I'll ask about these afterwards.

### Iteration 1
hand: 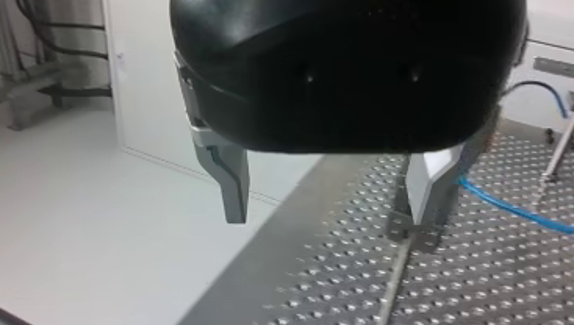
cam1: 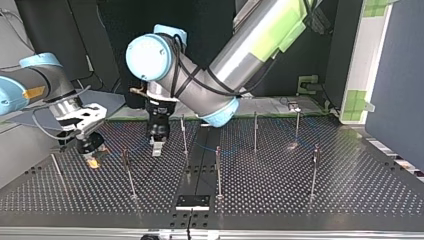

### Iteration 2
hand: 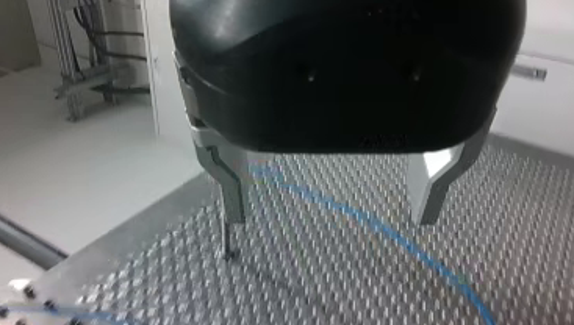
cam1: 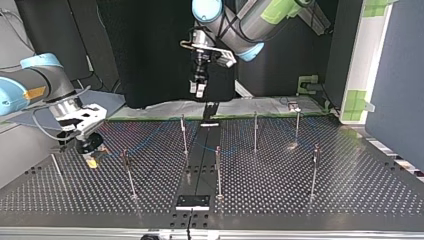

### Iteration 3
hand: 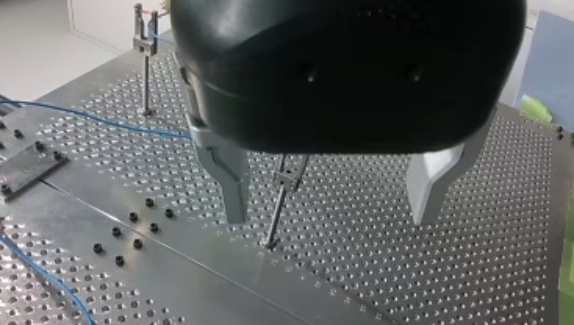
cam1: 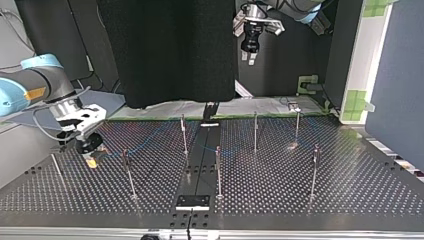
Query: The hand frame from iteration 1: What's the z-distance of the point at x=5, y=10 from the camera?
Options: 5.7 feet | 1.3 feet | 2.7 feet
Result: 5.7 feet
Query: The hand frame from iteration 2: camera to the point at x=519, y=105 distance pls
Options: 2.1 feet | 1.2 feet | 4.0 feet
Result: 4.0 feet
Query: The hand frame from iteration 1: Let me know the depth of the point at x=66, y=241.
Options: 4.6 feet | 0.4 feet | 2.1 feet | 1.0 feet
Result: 4.6 feet
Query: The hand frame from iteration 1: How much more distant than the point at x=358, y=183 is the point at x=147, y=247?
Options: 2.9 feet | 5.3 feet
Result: 2.9 feet
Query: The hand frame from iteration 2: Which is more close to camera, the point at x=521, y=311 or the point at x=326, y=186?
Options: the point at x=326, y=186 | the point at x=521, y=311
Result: the point at x=521, y=311
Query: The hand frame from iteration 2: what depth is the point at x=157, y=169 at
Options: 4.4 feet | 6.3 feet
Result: 6.3 feet
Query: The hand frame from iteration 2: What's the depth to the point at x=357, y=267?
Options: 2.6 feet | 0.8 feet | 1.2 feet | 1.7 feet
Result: 1.7 feet
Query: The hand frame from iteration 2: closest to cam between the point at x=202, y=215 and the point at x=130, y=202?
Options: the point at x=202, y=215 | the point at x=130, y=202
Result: the point at x=202, y=215
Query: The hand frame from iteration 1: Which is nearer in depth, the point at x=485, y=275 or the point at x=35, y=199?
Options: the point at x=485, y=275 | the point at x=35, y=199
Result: the point at x=485, y=275
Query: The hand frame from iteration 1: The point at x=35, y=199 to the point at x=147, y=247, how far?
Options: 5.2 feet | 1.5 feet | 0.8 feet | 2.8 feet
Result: 1.5 feet
